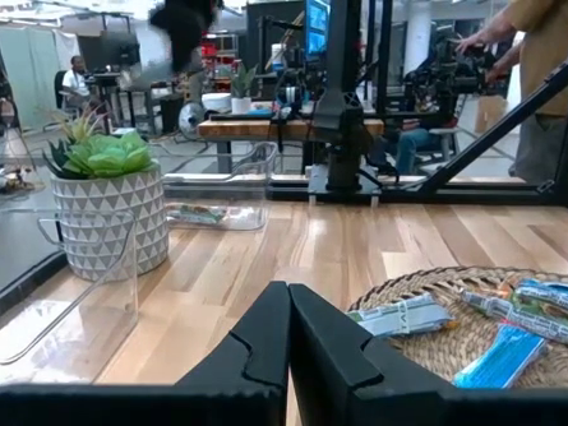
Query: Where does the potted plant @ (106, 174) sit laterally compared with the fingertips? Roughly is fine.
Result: Measured left/right from the fingertips, the potted plant @ (106, 174) sits 7 inches to the left.
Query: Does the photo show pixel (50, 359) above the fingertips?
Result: No.
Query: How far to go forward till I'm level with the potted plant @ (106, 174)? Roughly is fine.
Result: Measured along the approach axis, the fingertips are short of the potted plant @ (106, 174) by 14 inches.
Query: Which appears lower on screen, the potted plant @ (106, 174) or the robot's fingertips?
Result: The robot's fingertips are lower in the photo.
